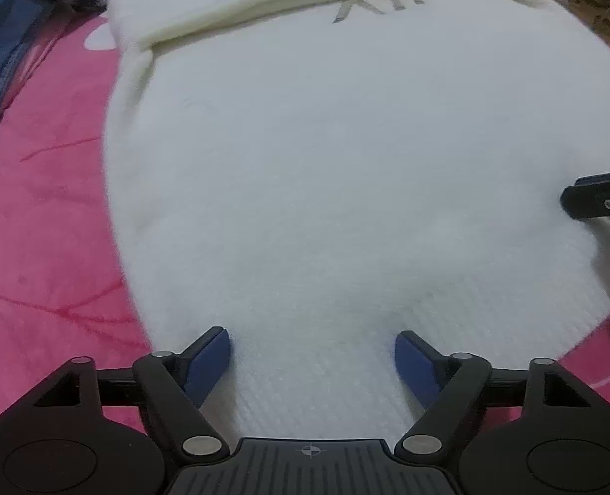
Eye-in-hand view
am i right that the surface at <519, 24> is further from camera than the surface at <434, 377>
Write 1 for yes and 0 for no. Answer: 1
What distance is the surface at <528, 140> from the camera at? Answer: about 19.2 cm
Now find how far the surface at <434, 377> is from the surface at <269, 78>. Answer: about 21.6 cm
